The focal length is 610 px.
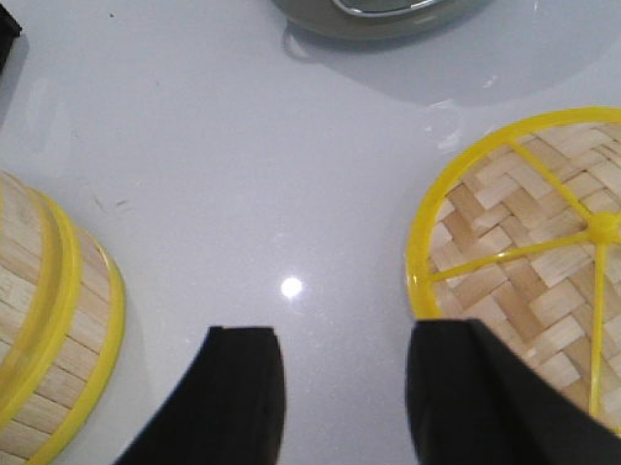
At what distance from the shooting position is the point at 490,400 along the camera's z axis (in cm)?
8.3

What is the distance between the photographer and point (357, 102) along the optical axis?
1.586 feet

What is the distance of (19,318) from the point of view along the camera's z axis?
13.74 inches

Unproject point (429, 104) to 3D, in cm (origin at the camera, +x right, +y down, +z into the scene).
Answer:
(9.1, -9.9, 46.3)

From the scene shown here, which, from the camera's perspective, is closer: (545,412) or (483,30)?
(545,412)

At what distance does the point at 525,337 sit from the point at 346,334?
0.110 metres

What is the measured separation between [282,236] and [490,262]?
0.152m

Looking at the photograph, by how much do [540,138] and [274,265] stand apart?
0.643ft

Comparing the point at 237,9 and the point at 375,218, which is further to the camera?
the point at 237,9

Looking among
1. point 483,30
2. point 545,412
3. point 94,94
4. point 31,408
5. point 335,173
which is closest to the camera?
point 545,412

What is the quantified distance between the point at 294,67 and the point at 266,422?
47.6 centimetres

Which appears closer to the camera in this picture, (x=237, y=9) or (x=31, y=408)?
(x=31, y=408)

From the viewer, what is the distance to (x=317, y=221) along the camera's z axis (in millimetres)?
433

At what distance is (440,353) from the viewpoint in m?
0.095

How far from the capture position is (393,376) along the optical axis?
0.361 m

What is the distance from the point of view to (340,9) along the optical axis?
46.2cm

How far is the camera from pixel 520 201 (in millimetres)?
360

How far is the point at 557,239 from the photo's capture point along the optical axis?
33.6cm

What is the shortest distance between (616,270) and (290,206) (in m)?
0.221

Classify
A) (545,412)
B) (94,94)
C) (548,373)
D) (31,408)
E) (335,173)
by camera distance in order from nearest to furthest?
(545,412) → (548,373) → (31,408) → (335,173) → (94,94)

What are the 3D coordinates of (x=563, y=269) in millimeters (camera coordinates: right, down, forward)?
(137, 20, 328)

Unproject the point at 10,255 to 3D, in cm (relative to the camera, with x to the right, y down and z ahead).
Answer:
(-16.7, 1.3, 34.9)

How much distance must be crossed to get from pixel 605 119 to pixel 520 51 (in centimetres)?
10.8
